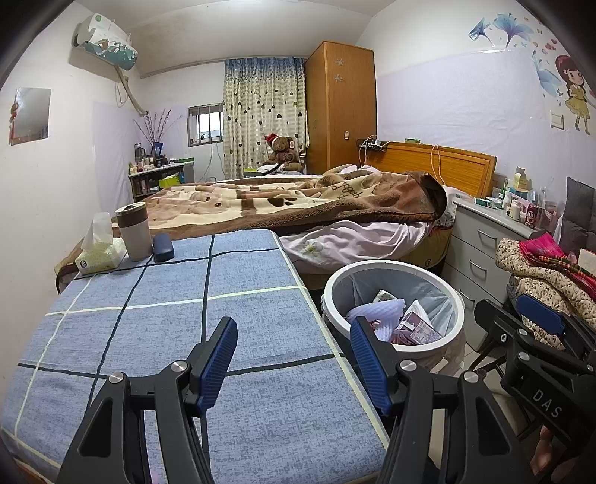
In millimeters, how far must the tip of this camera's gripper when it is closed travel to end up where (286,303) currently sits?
210

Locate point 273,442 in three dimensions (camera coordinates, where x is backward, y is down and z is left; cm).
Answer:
(-15.5, 16.1, 1.9)

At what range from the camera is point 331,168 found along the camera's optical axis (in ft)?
6.775

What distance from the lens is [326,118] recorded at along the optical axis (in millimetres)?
1871

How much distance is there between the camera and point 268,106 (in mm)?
2286

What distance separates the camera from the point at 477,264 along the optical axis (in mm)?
711

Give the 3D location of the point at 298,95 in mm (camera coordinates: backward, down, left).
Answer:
(-2228, -1990, -32)

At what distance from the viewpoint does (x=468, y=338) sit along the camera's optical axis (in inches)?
30.15

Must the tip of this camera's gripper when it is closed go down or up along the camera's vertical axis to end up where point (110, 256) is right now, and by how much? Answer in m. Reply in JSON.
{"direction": "up", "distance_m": 0.046}

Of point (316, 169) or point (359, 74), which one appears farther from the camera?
point (316, 169)

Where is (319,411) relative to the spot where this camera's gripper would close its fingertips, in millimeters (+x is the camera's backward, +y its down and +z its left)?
(-56, 110, -23)

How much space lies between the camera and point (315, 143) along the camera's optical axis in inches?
89.67

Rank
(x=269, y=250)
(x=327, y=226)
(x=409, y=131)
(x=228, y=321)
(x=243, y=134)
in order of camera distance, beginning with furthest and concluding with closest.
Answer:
(x=243, y=134), (x=409, y=131), (x=327, y=226), (x=269, y=250), (x=228, y=321)

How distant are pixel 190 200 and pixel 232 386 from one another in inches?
48.31

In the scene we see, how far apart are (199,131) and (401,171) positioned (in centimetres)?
230.9

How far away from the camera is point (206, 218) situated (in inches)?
34.69

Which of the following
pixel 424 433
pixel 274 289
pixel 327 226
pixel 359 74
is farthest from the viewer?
pixel 359 74

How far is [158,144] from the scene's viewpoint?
7.086 ft

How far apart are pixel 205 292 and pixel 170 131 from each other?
2.784 m

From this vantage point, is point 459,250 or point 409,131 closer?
point 459,250

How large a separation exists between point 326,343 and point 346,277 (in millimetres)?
171

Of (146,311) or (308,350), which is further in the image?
(146,311)

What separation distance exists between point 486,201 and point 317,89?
205.1 centimetres

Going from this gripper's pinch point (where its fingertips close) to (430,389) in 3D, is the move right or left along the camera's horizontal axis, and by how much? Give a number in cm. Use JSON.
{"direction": "right", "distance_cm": 4.5}

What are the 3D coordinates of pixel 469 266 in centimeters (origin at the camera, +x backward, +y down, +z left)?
(-75.6, 2.1, -72.1)

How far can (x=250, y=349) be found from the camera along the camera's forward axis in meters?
0.261

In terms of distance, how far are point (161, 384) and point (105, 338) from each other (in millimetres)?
313
